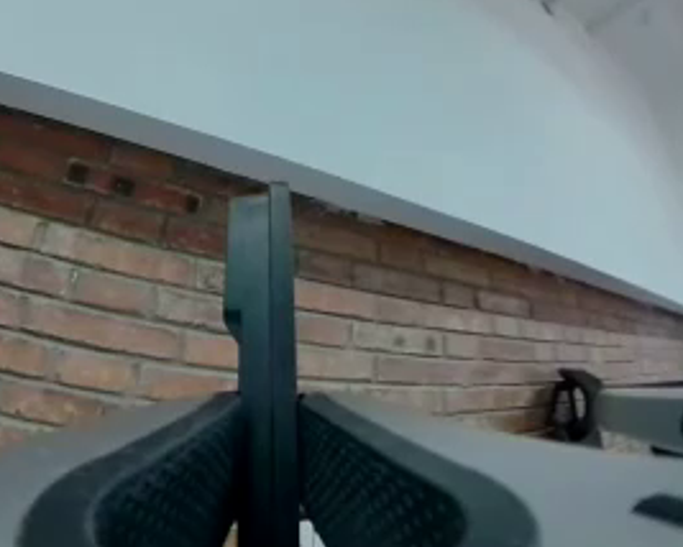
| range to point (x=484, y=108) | 90.5 centimetres |
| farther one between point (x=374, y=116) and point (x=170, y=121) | Point (x=374, y=116) |
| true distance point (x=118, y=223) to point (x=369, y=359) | 50.3 centimetres |
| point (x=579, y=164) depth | 116.2 centimetres |
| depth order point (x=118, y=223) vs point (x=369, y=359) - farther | Point (x=369, y=359) |
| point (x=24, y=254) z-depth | 43.6 centimetres |
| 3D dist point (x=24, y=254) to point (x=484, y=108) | 102.2 centimetres |
